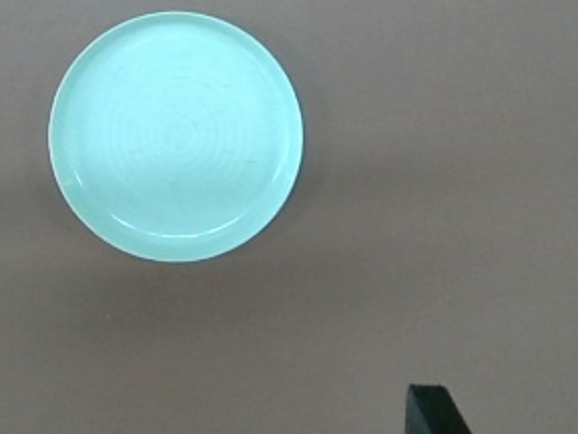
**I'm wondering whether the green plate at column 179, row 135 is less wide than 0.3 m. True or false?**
True.

